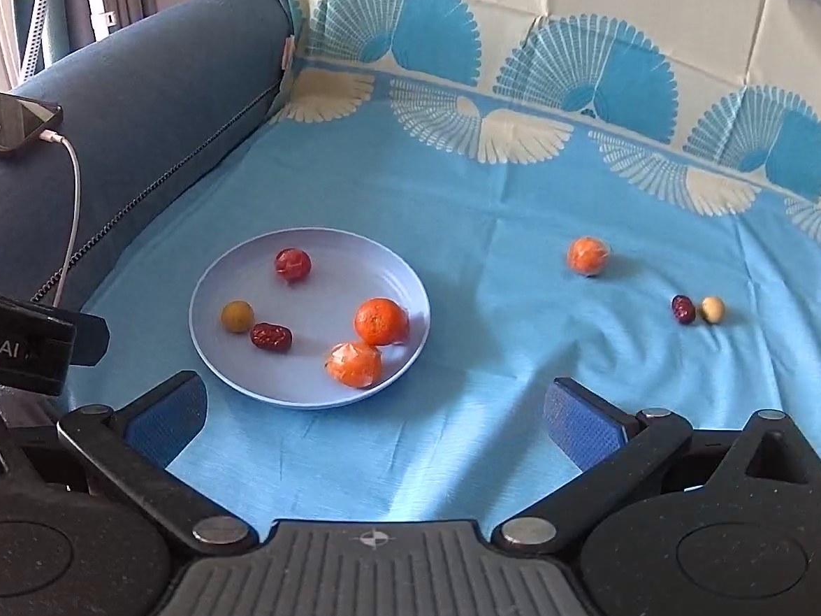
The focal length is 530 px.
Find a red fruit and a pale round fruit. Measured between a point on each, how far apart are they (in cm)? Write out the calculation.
Red fruit: at (274, 338), depth ≈ 39.4 cm
Pale round fruit: at (239, 316), depth ≈ 40.6 cm
Gap in the image plane ≈ 3.4 cm
Depth gap = 40.6 − 39.4 = 1.2 cm
Total distance = √(gap in the image plane² + depth gap²) = √(3.4² + 1.2²) = 3.6 cm
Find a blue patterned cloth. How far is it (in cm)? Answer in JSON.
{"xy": [479, 189], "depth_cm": 58.7}
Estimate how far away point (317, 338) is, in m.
0.41
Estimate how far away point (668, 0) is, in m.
0.57
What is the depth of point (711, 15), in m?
0.55
